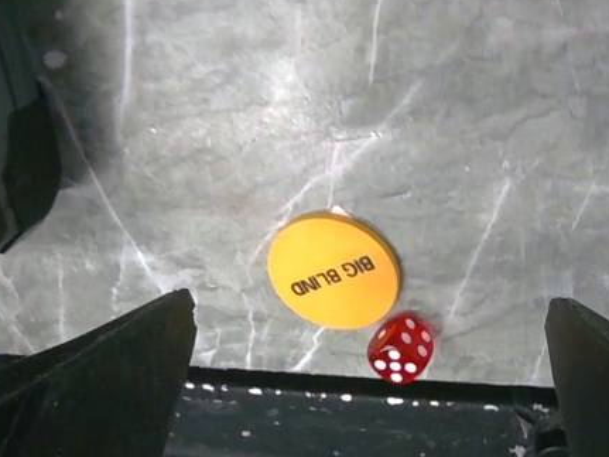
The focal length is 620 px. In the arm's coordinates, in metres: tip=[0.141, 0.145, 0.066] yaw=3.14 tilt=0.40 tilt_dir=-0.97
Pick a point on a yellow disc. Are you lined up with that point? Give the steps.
Yellow disc: at (332, 262)
Going straight down, the gripper lands at: (416, 195)
Gap right in the image ≈ -0.028 m
Gap up in the image ≈ -0.027 m
Image right, in the arm's axes = (cos(yaw), sin(yaw)) = (cos(3.14), sin(3.14)) = (-1.000, 0.002)
Image up, in the arm's axes = (-sin(yaw), cos(yaw)) = (-0.002, -1.000)
Move = gap right * image right + gap up * image up = -0.028 * (-1.000, 0.002) + (-0.027) * (-0.002, -1.000) = (0.028, 0.027) m
New position = tip + move = (0.141, 0.145) + (0.028, 0.027) = (0.169, 0.172) m
Distance to move = sqrt(0.028^2 + 0.027^2) = 0.039 m
Lined up (within 0.02 m)? 0.039 >= 0.02, so no
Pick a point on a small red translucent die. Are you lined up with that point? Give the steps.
Small red translucent die: at (403, 340)
Going straight down, the gripper lands at: (416, 195)
Gap right in the image ≈ -0.001 m
Gap up in the image ≈ -0.050 m
Image right, in the arm's axes = (cos(yaw), sin(yaw)) = (cos(3.14), sin(3.14)) = (-1.000, 0.002)
Image up, in the arm's axes = (-sin(yaw), cos(yaw)) = (-0.002, -1.000)
Move = gap right * image right + gap up * image up = -0.001 * (-1.000, 0.002) + (-0.050) * (-0.002, -1.000) = (0.001, 0.050) m
New position = tip + move = (0.141, 0.145) + (0.001, 0.050) = (0.142, 0.195) m
Distance to move = sqrt(0.001^2 + 0.050^2) = 0.050 m
Lined up (within 0.02 m)? 0.050 >= 0.02, so no
